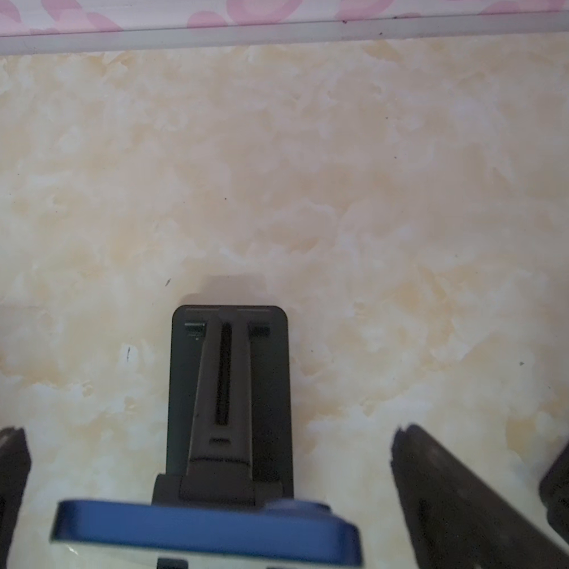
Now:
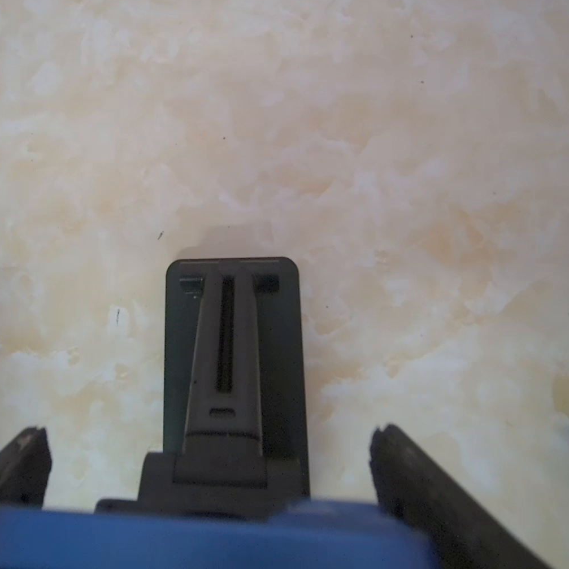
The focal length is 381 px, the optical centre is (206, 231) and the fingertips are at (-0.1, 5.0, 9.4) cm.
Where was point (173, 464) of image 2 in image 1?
[179, 484]
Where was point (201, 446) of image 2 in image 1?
[202, 469]
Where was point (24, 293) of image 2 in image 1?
[45, 330]
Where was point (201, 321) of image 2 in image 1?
[203, 362]
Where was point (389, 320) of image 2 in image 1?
[366, 364]
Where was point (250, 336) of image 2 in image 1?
[244, 377]
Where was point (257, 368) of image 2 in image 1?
[250, 403]
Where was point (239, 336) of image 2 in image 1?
[235, 377]
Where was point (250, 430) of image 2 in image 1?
[242, 458]
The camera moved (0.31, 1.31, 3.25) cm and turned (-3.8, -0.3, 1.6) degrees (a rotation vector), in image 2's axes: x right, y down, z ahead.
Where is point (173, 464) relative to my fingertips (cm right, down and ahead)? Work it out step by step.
Match in image 1: (179, 484)
Lens distortion: small
With the camera's turn undone = (179, 484) rotated by (3.8, 0.3, -1.6) degrees = (188, 450)
Shift in x = 188 − 173 = 15 px
Pixels from centre = 188 − 206 = -18 px
Depth = (focal length × move right − pixels from centre × move ahead) / shift = (381 × 0.31 − (-18) × 3.25) / 15 = (118.11 − (-58.5)) / 15 = 176.61 / 15 = 11.8 cm
Right of the camera ≈ -1.0 cm
Down from the camera ≈ 6.8 cm
Offset = (right, down, depth) − fingertips = (-1.0, 6.8, 11.8) − (-0.1, 5.0, 9.4) = (-0.9, 1.8, 2.4) cm
Would closing now pinch that exact spot? no
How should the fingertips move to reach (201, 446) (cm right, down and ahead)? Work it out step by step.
Match in image 1: (202, 469)
Lens distortion: small, but non-square pixels can throw off triangulation
Depth ≈ 11.8 cm
Right of the camera ≈ -0.2 cm
Down from the camera ≈ 6.2 cm
Offset = (right, down, depth) − fingertips = (-0.2, 6.2, 11.8) − (-0.1, 5.0, 9.4) = (-0.1, 1.2, 2.4) cm
Would closing now pinch that exact spot? no
